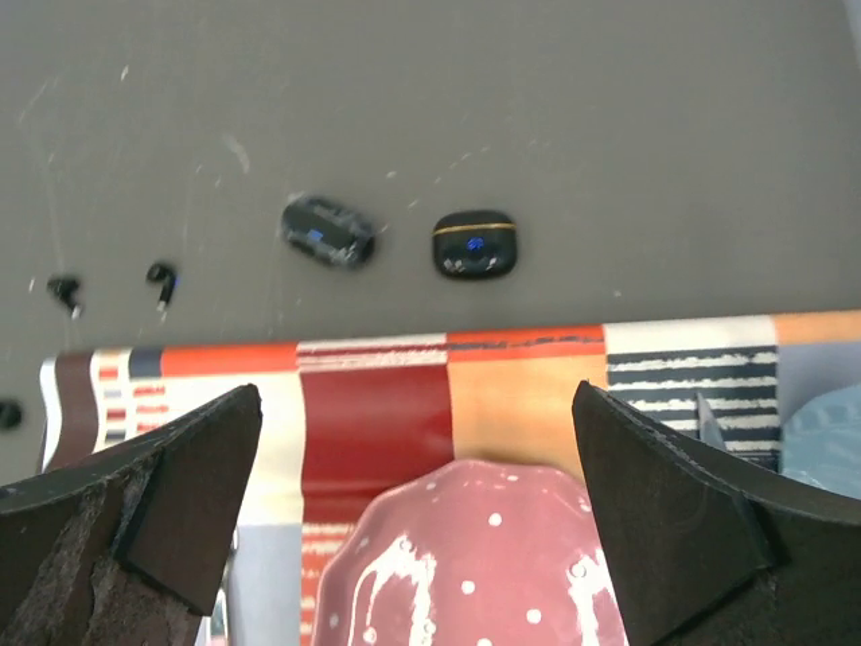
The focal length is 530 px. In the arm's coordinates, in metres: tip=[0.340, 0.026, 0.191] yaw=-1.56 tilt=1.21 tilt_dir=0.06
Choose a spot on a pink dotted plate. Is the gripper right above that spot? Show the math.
Pink dotted plate: at (479, 552)
Going straight down, the gripper lands at: (460, 455)
Error right in the picture ≈ 0.009 m
Error up in the picture ≈ -0.052 m
Picture right, in the arm's axes = (cos(yaw), sin(yaw)) = (cos(-1.56), sin(-1.56)) = (0.011, -1.000)
Picture up, in the arm's axes = (-sin(yaw), cos(yaw)) = (1.000, 0.011)
Move = error right · picture right + error up · picture up = 0.009 · (0.011, -1.000) + (-0.052) · (1.000, 0.011) = (-0.052, -0.010) m
Target = tip + move = (0.340, 0.026) + (-0.052, -0.010) = (0.288, 0.016) m
Distance to move = √((-0.052)² + (-0.010)²) = 0.053 m
Lined up (within 0.02 m)? 0.053 ≥ 0.02, so no
